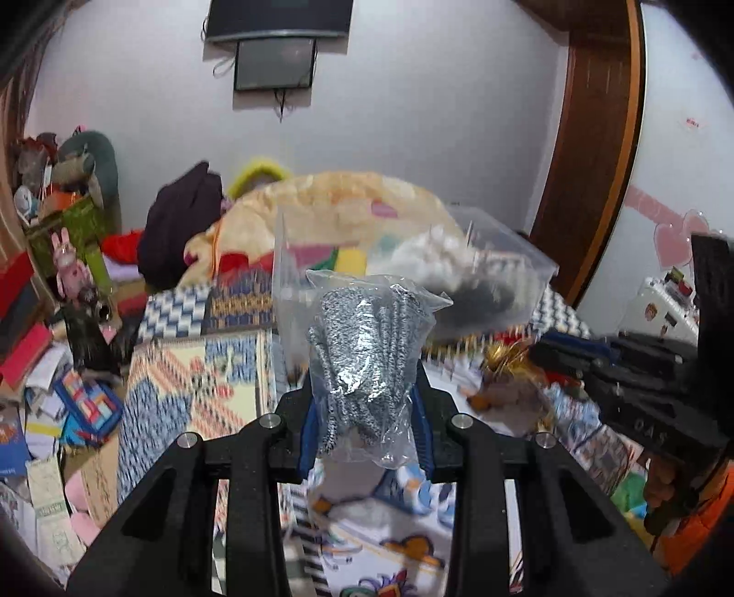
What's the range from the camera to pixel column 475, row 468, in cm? 5.7 cm
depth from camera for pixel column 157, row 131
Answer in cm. 99.4 cm
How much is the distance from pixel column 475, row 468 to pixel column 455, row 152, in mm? 1942 mm
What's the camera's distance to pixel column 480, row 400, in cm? 20.9 cm
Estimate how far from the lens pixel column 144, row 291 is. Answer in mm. 677 mm
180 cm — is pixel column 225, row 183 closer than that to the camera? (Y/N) Y
